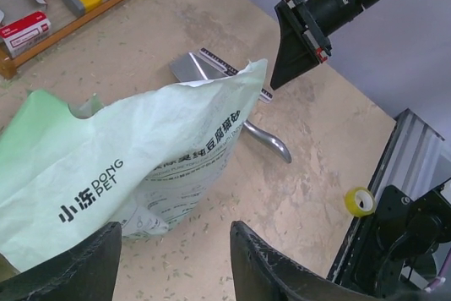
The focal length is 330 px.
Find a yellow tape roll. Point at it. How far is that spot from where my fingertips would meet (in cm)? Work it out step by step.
Where the fingertips would meet: at (175, 228), depth ≈ 14.8 cm
Yellow tape roll: at (361, 204), depth ≈ 55.0 cm
Forward = object depth − fingertip depth = 55.0 − 14.8 = 40.2 cm
Right of the fingertips ≈ 29.0 cm
Down from the fingertips ≈ 2.8 cm
Total distance = √(forward² + right² + down²) = √(40.2² + 29.0² + 2.8²) = 49.6 cm
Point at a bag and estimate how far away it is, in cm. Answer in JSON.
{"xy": [135, 165], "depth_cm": 24.9}
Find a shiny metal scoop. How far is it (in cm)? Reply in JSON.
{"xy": [190, 68], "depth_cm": 51.4}
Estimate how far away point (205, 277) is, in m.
0.429
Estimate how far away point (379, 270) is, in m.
0.498
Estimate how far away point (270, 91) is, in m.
0.580
